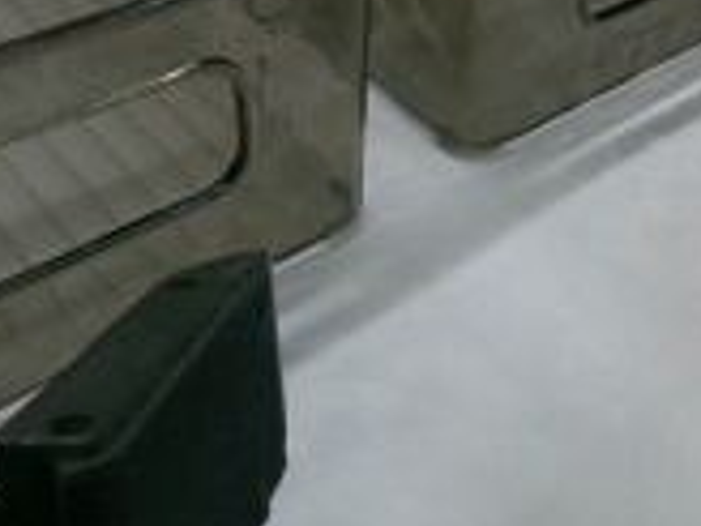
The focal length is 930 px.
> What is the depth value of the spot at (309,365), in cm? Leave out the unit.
20.1
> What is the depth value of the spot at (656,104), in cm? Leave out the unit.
26.4
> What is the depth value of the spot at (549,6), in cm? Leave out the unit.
22.1
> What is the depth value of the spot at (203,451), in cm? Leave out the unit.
8.2
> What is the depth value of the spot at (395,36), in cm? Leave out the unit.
24.4
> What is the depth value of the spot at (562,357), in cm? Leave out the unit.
20.2
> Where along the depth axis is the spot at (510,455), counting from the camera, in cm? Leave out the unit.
18.5
